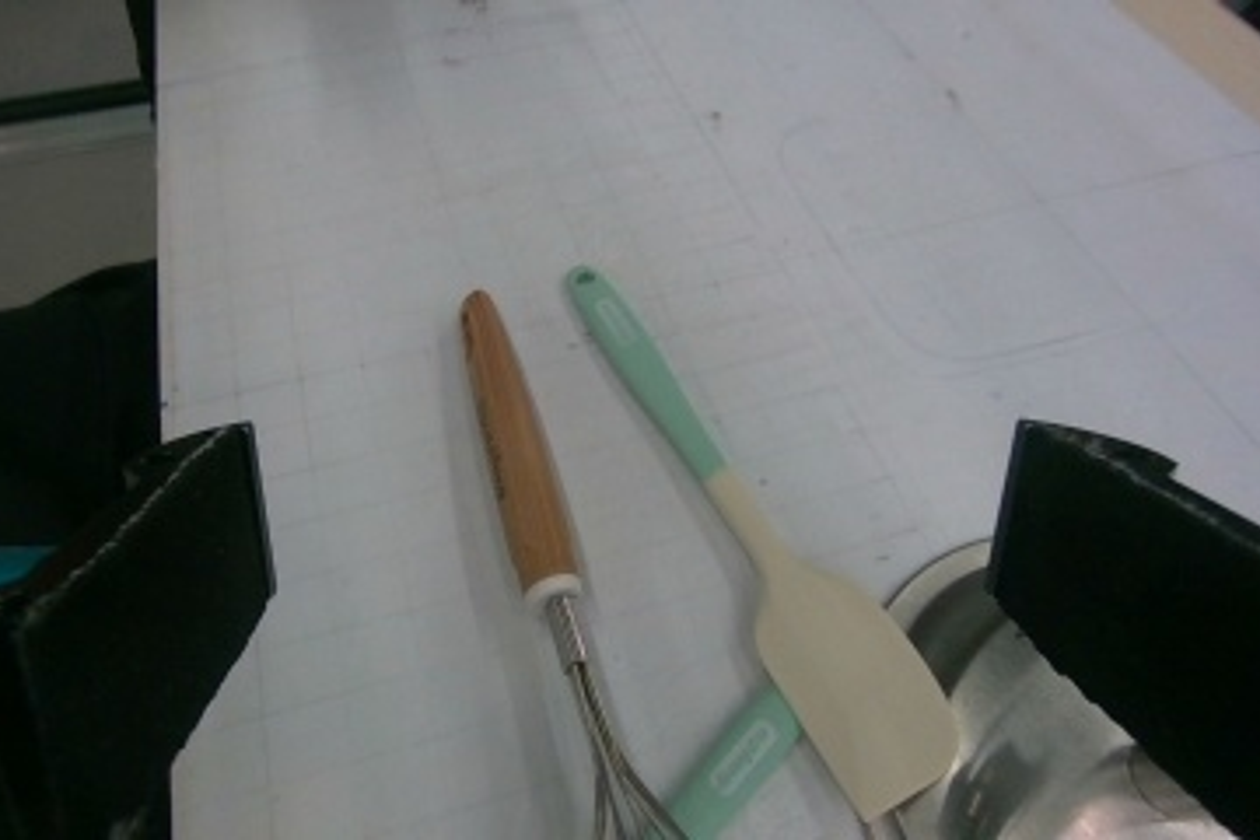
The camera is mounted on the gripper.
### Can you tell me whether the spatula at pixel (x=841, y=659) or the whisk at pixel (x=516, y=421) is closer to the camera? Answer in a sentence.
Looking at the spatula at pixel (x=841, y=659) and the whisk at pixel (x=516, y=421), the camera sits closer to the spatula.

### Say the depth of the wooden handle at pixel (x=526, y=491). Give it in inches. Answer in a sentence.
The wooden handle at pixel (x=526, y=491) has a depth from the camera of 9.2 inches.

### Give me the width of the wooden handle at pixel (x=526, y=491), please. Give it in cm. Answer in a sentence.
The real width of the wooden handle at pixel (x=526, y=491) is roughly 1.9 centimeters.

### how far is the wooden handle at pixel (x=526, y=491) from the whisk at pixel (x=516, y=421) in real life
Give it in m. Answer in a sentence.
The whisk at pixel (x=516, y=421) and the wooden handle at pixel (x=526, y=491) sit about 0.027 meters from each other.

